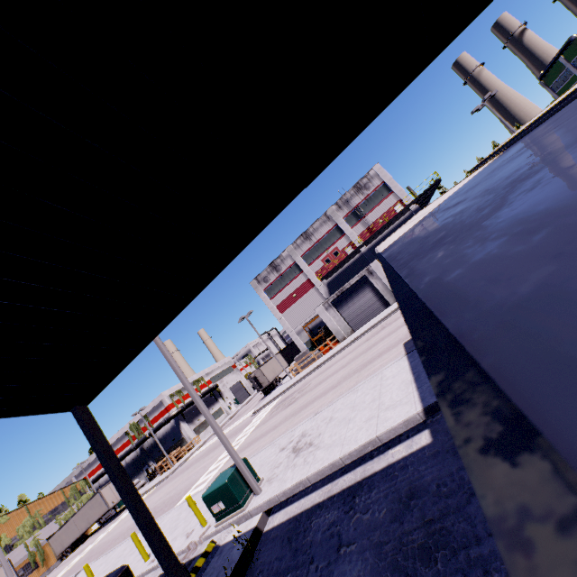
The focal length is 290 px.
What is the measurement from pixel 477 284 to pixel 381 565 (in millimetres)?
6602

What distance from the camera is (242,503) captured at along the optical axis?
9438 mm

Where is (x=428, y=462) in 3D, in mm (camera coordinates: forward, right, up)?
(6227, 3026, -3765)

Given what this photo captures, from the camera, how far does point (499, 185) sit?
5.37 feet

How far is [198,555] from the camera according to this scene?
29.8 ft

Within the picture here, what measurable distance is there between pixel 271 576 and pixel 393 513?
11.1ft

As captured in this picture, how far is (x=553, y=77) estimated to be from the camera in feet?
200

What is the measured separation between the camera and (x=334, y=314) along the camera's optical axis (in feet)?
109

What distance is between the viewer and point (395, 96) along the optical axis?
457cm

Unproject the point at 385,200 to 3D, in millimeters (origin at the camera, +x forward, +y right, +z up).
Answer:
(38062, 12787, 11597)

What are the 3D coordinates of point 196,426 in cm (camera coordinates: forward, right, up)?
(5275, -1690, -2530)

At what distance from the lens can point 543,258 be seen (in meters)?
0.48

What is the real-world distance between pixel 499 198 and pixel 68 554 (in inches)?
2520

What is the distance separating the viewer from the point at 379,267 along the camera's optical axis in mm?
31109

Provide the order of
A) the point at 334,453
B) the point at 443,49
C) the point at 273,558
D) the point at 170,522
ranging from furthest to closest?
the point at 170,522
the point at 334,453
the point at 273,558
the point at 443,49

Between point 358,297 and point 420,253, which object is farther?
point 358,297

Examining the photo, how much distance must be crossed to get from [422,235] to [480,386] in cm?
230

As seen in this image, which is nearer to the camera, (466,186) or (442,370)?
(442,370)

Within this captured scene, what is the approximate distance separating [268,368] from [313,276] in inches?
601

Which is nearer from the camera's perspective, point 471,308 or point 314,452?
point 471,308

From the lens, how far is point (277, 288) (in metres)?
44.3

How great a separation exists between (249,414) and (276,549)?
31312 millimetres

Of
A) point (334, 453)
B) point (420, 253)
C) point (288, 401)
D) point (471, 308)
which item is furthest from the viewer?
point (288, 401)
